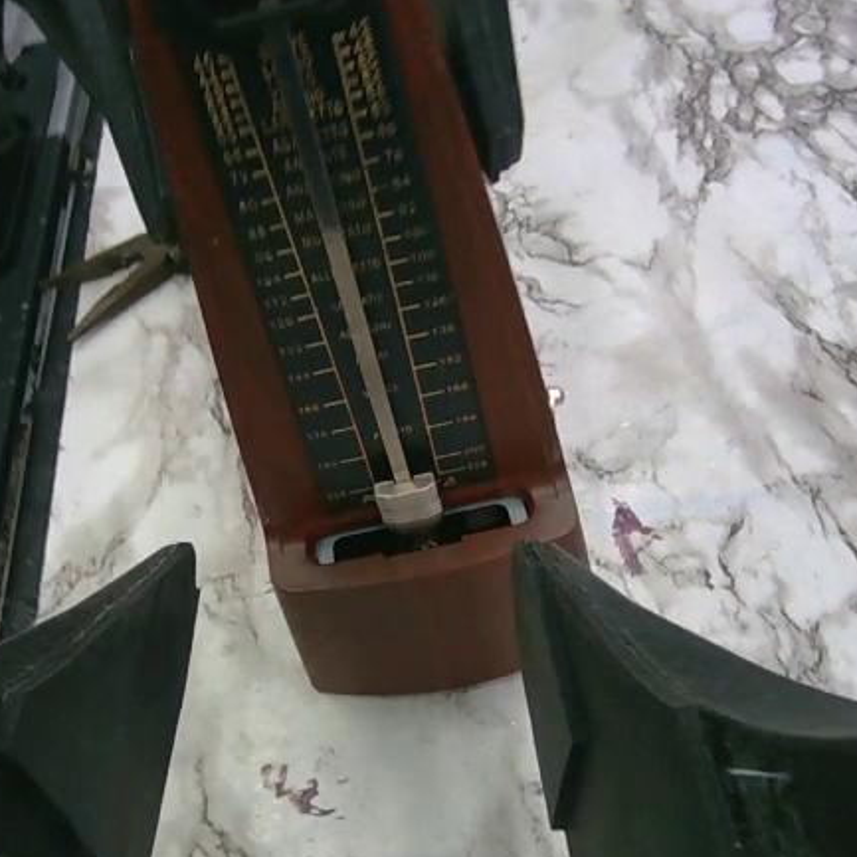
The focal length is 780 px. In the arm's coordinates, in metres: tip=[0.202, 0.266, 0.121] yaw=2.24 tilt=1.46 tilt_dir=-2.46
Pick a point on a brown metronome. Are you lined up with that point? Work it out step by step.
Brown metronome: pixel (371, 341)
Where the gripper would land if lowered vertically: (409, 718)
Error right in the picture ≈ 0.006 m (measured parallel to the ground, though from here the point appears left of the landing spot)
Error up in the picture ≈ 0.036 m
Picture right, in the arm's axes = (cos(yaw), sin(yaw)) = (cos(2.24), sin(2.24)) = (-0.620, 0.784)
Picture up, in the arm's axes = (-sin(yaw), cos(yaw)) = (-0.784, -0.620)
Move = error right × picture right + error up × picture up = 0.006 × (-0.620, 0.784) + 0.036 × (-0.784, -0.620) = (-0.032, -0.018) m
Target = tip + move = (0.202, 0.266) + (-0.032, -0.018) = (0.170, 0.248) m
Length of the move = √((-0.032)² + (-0.018)²) = 0.037 m
Lined up (within 0.02 m)? 0.037 ≥ 0.02, so no
